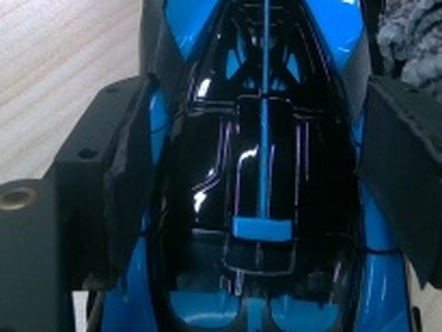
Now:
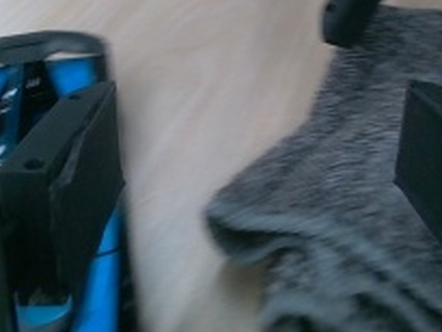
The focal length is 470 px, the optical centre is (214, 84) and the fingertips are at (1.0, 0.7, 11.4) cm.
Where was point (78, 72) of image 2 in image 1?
out of view
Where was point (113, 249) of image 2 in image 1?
[389, 248]
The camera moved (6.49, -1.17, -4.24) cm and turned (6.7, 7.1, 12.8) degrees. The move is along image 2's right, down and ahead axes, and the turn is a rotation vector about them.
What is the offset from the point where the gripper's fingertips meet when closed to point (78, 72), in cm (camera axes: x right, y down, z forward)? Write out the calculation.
In image 1: out of view, so can't triangulate
Depth by eye ≈ 18.2 cm
Right of the camera = (x − centre x) × depth ÷ focal length = (78 − 214) × 18.2 ÷ 470 = -5.3 cm
Down from the camera = (y − centre y) × depth ÷ focal length = (72 − 84) × 18.2 ÷ 470 = -0.5 cm
Offset = (right, down, depth) − fingertips = (-5.3, -0.5, 18.2) − (1.0, 0.7, 11.4) = (-6.3, -1.2, 6.8) cm
Would the fingertips close on that exact spot? no
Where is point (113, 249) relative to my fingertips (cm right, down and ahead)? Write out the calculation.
In image 1: (389, 248)
Lens distortion: small
With the camera's turn undone = (389, 248) rotated by (-6.7, -7.1, -12.8) degrees = (369, 266)
Parallax in x = 369 − 113 = 256 px
Pixels from centre = 369 − 214 = 155 px
Depth = (focal length × move right − pixels from centre × move ahead) ÷ parallax = (470 × 6.49 − 155 × (-4.24)) ÷ 256 = (3050.3 − (-657.2)) ÷ 256 = 3707.5 ÷ 256 = 14.5 cm
Right of the camera = (x − centre x) × depth ÷ focal length = (113 − 214) × 14.5 ÷ 470 = -3.1 cm
Down from the camera = (y − centre y) × depth ÷ focal length = (249 − 84) × 14.5 ÷ 470 = 5.1 cm
Offset = (right, down, depth) − fingertips = (-3.1, 5.1, 14.5) − (1.0, 0.7, 11.4) = (-4.1, 4.4, 3.1) cm
Would the fingertips close on that exact spot? no
